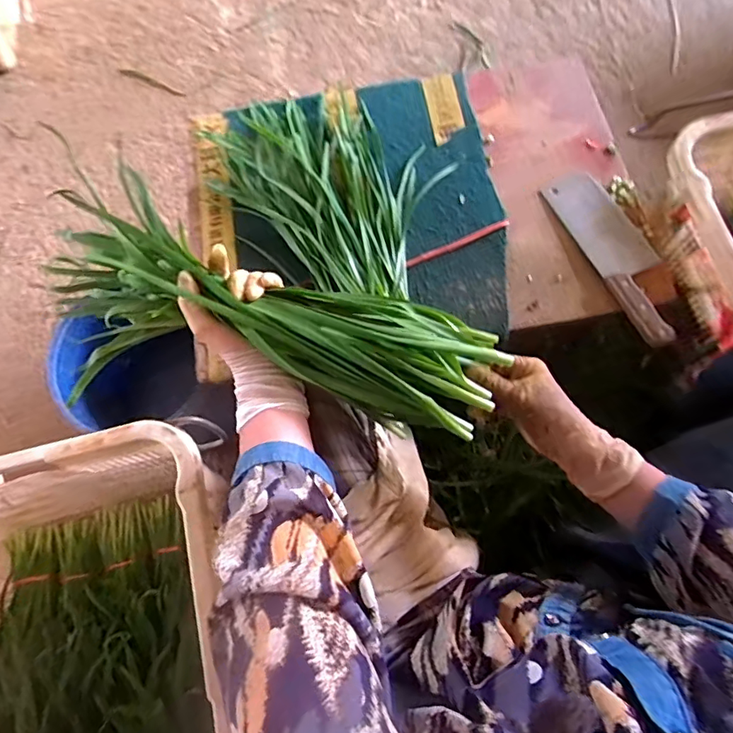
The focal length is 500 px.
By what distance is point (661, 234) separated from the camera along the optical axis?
2.876 ft

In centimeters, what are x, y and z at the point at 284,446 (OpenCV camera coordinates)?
(-6.8, 6.6, 41.0)

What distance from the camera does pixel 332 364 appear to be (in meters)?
0.435

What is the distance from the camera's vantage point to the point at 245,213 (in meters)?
0.790

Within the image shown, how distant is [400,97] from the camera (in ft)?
2.849

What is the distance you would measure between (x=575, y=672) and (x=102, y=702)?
67.7cm

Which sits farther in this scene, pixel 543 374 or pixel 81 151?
pixel 81 151

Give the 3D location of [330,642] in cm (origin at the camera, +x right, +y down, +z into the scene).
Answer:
(-2.1, 16.4, 29.5)

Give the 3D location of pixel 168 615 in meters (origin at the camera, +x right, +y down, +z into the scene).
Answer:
(-0.300, 0.377, 0.749)

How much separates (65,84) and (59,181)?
0.354m

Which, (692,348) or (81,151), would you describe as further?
(81,151)

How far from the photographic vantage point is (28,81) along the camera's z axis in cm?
144.8

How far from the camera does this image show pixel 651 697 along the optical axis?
0.822 ft

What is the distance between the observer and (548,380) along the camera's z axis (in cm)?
47.5

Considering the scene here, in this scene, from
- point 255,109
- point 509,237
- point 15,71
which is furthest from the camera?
point 15,71

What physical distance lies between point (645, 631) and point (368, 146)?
2.486ft

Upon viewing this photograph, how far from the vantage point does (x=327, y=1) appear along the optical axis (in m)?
1.469

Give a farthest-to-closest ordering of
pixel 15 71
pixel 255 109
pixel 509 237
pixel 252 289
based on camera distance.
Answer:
pixel 15 71 → pixel 255 109 → pixel 509 237 → pixel 252 289

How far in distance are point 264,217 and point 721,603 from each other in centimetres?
71.7

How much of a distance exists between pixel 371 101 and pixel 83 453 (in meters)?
0.716

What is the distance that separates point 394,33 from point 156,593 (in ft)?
4.929

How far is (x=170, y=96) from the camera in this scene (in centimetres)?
135.8

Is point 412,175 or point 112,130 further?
point 112,130
